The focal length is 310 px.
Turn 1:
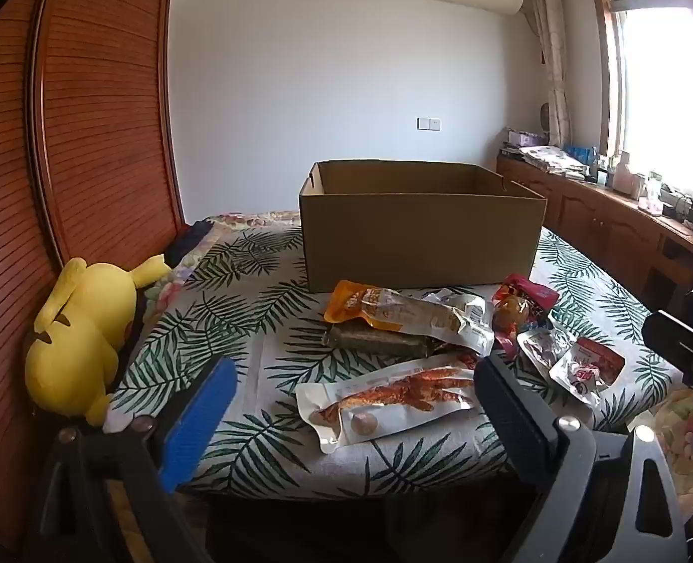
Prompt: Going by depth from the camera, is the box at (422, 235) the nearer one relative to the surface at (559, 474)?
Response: no

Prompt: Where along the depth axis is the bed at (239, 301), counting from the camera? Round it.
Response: 36 centimeters

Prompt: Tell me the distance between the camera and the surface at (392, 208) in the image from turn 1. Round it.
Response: 32 centimeters

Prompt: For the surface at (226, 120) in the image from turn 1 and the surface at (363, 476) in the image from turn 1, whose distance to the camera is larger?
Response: the surface at (226, 120) in the image from turn 1

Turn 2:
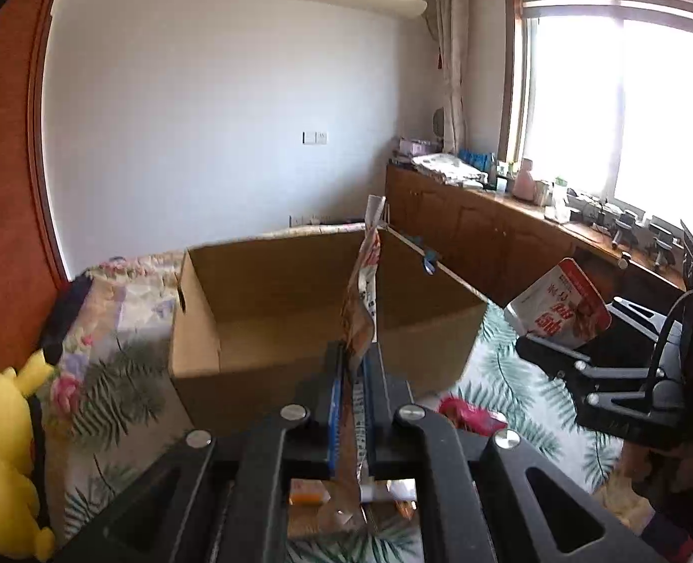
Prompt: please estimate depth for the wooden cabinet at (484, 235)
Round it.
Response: 153 centimeters

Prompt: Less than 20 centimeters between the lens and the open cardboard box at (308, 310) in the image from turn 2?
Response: no

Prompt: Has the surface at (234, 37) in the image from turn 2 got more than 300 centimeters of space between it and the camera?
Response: no

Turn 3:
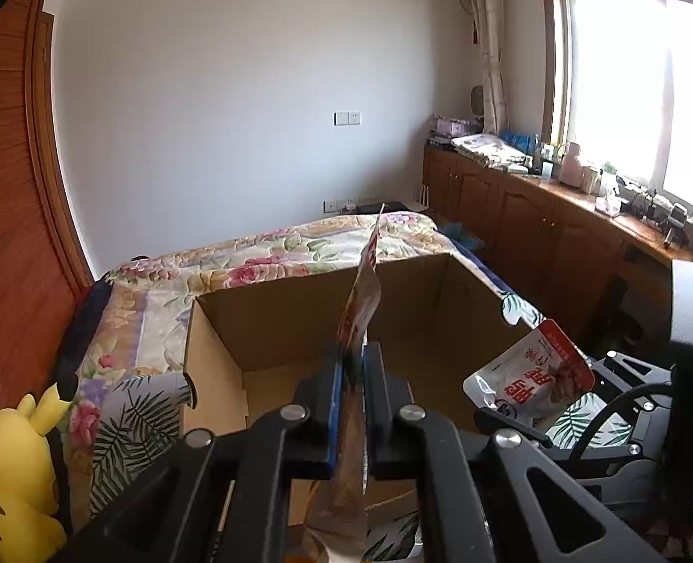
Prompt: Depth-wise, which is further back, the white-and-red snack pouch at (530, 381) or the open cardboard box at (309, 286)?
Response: the open cardboard box

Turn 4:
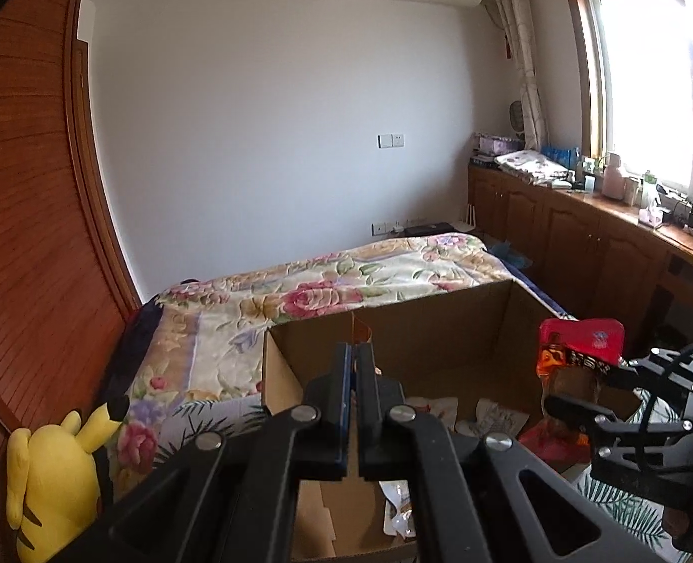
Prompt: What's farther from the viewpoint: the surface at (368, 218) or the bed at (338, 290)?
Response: the surface at (368, 218)

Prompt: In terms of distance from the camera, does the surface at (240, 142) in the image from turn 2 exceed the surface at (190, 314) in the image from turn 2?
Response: yes

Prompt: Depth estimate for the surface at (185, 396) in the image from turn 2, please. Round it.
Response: 20 centimeters

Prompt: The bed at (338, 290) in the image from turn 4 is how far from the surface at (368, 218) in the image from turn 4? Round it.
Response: 110 centimeters

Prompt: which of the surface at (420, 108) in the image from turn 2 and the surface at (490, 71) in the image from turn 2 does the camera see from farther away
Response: the surface at (420, 108) in the image from turn 2

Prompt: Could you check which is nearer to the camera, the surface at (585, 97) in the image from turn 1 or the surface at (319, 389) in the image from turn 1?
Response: the surface at (319, 389) in the image from turn 1

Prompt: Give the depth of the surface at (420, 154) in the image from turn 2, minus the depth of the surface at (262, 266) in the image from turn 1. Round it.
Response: 156 centimeters

